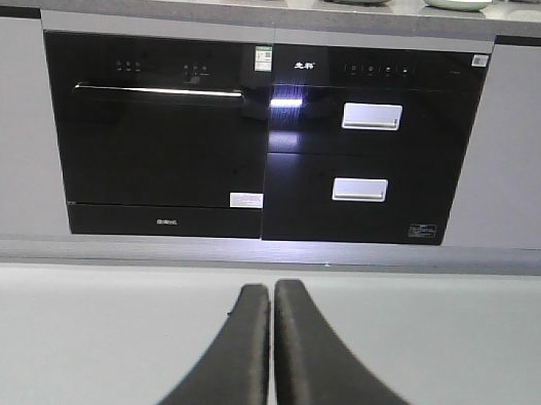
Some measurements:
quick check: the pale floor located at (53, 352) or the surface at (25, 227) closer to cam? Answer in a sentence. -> The pale floor located at (53, 352) is the nearer one.
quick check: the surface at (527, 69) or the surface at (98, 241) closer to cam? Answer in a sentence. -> The surface at (527, 69) is the nearer one.
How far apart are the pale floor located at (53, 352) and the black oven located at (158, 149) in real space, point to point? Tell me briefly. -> Approximately 0.6 m.
